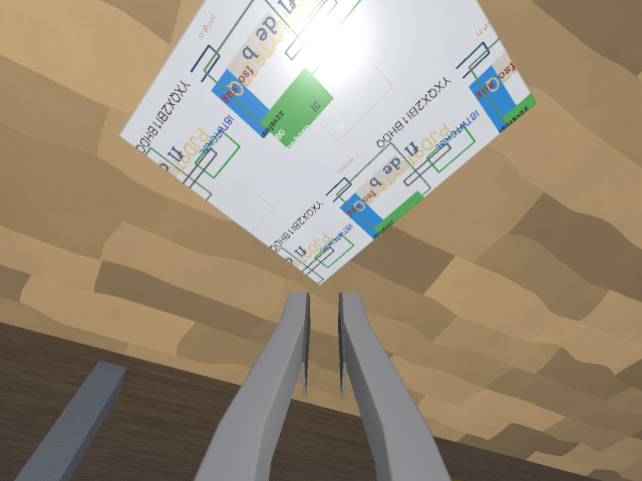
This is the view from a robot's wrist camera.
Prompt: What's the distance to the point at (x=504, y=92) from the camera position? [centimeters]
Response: Maybe 13.9 cm.

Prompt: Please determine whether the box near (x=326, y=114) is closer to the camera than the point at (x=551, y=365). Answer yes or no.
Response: Yes.

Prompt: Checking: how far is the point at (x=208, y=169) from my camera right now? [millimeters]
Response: Maybe 151 mm.

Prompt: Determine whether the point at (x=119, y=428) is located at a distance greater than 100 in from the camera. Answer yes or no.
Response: No.

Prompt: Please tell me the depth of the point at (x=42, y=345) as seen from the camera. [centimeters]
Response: That's 135.6 cm.

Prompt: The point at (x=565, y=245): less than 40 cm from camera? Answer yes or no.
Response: Yes.

